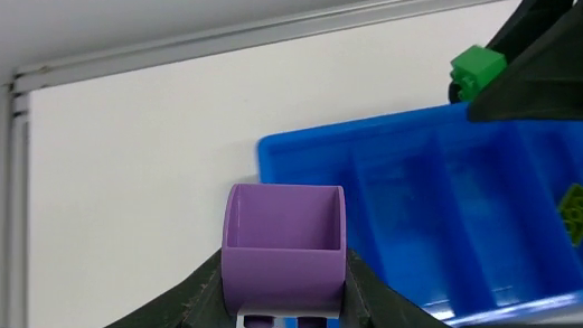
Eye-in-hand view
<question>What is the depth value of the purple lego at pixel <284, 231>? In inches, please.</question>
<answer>Relative to the camera, the purple lego at pixel <284, 231> sits at a depth of 4.9 in.</answer>
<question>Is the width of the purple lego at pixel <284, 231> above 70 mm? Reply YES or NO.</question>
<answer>NO</answer>
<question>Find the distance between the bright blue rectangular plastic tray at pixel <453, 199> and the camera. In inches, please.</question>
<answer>The range from the camera to the bright blue rectangular plastic tray at pixel <453, 199> is 16.6 in.</answer>
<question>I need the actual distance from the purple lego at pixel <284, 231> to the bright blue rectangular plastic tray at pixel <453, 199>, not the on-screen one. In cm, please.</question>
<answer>The direct distance between the purple lego at pixel <284, 231> and the bright blue rectangular plastic tray at pixel <453, 199> works out to 33.1 cm.</answer>
